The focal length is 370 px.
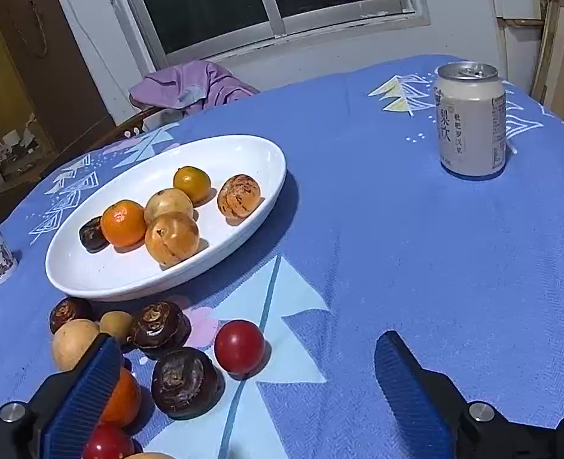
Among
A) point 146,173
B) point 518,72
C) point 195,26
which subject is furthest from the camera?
point 195,26

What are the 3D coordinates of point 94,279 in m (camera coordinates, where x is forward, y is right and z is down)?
(0.305, -0.172, 0.046)

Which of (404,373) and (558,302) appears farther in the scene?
(558,302)

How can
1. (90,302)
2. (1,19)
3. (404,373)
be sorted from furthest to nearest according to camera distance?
(1,19) > (90,302) > (404,373)

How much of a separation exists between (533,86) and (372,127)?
126.8 cm

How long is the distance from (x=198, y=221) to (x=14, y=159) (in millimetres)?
1521

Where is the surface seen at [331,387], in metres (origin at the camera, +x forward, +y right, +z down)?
(0.183, 0.028, 0.084)

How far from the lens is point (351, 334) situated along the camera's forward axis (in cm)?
20.7

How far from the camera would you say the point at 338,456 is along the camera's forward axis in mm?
150

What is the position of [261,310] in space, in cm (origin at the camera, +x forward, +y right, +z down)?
(24.2, -1.3, 5.4)

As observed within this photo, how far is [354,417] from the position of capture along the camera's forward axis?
16.5cm

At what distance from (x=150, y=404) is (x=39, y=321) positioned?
18.1 cm

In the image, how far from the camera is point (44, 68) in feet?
3.49

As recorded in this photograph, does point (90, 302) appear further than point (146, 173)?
No

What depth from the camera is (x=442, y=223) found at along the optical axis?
0.26 m

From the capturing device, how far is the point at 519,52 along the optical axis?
112.4 centimetres

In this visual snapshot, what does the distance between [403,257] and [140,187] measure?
12.75 inches

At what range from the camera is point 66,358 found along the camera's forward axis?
21.6 centimetres

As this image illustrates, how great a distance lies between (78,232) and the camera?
1.209 ft

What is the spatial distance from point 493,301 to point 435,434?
151 mm

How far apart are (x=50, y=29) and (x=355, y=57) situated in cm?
120.0

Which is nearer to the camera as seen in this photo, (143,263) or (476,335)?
(476,335)

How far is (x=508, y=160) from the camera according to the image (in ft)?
0.96
